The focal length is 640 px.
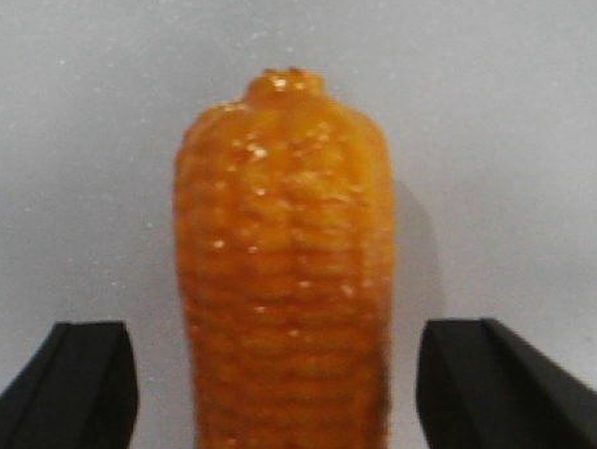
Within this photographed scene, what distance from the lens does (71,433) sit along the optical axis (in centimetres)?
8.3

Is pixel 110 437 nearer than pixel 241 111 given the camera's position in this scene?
Yes

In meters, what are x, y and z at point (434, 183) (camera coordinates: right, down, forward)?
(0.033, -0.010, 0.156)

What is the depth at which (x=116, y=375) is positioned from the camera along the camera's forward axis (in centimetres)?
10.4

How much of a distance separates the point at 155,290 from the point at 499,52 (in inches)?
4.02

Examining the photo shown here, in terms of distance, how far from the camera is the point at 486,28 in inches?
6.02

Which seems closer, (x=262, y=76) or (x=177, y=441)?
(x=262, y=76)

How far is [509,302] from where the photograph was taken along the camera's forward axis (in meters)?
0.156

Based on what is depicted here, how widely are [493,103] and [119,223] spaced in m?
0.097

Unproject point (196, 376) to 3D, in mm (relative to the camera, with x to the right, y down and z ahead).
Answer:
(-19, 29, 122)

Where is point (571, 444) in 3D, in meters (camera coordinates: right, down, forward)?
(0.033, 0.027, 0.082)

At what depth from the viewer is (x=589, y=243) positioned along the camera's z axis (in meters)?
0.154

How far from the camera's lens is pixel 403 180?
157mm

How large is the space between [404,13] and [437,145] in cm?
3.3

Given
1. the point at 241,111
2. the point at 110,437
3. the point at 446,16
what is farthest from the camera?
the point at 446,16

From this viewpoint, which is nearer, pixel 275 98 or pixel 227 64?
pixel 275 98

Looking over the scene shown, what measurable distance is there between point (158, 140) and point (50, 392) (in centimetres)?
8.3

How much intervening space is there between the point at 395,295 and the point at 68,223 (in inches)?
3.37

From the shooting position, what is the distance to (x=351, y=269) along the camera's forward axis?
11.5 centimetres

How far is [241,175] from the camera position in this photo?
11.4cm

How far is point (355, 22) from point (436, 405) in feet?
0.301

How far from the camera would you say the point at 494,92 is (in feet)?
0.504

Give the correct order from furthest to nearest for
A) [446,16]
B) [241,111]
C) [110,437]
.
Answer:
1. [446,16]
2. [241,111]
3. [110,437]
